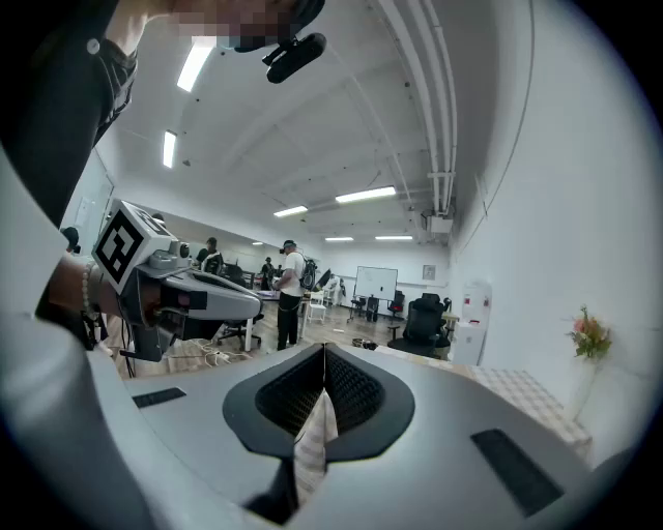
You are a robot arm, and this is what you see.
Prompt: What depth does the camera see the point at <316, 218> at, in meters? A rough figure will do.
Response: roughly 5.5 meters

Prompt: Which of the point at <371, 143> and the point at <320, 159> is the camera farther from?
Response: the point at <320, 159>

Prompt: Which has the larger distance to the camera, the point at <448, 341> or the point at <315, 198>?
Response: the point at <315, 198>

Prompt: Could you estimate how much farther the point at <313, 194> is from the camera than the point at <375, 146>, in meters? A rough figure will do.
Response: roughly 1.8 meters

